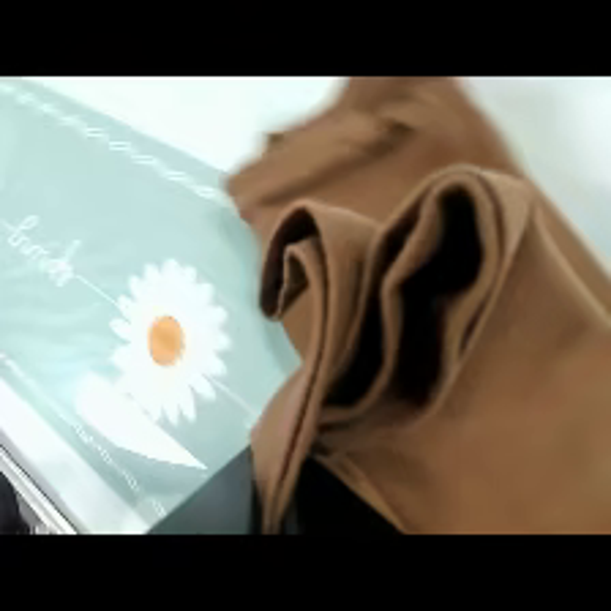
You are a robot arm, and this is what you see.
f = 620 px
depth of point (55, 279)
A. 2.218 m
B. 0.272 m
C. 1.102 m
D. 0.548 m
D.
From this vantage point, how far off is point (306, 94)?
A. 0.599 m
B. 0.405 m
C. 0.273 m
D. 0.886 m
B.
Give me the range from the camera to point (31, 492).
A. 0.268 m
B. 0.558 m
B.
How far does point (563, 304) lie from the point of view of this shot?
A. 0.199 m
B. 0.135 m
C. 0.294 m
D. 0.092 m
C.
Say the depth of point (28, 282).
A. 1.144 m
B. 0.571 m
C. 2.294 m
B.
